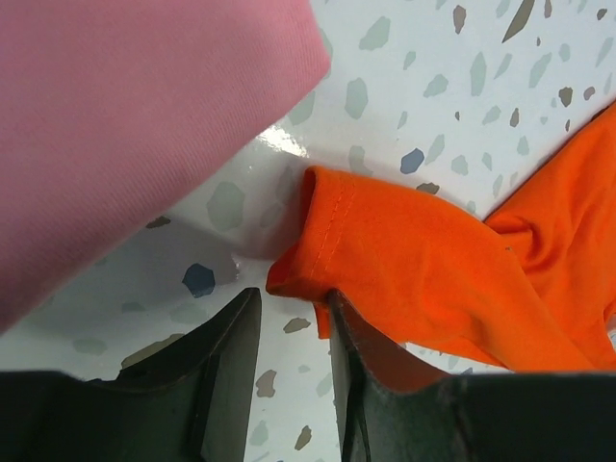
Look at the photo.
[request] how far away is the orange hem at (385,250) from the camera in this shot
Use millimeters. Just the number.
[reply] 170
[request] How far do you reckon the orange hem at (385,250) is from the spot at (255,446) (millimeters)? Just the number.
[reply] 132
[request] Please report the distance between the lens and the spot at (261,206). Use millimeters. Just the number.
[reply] 149
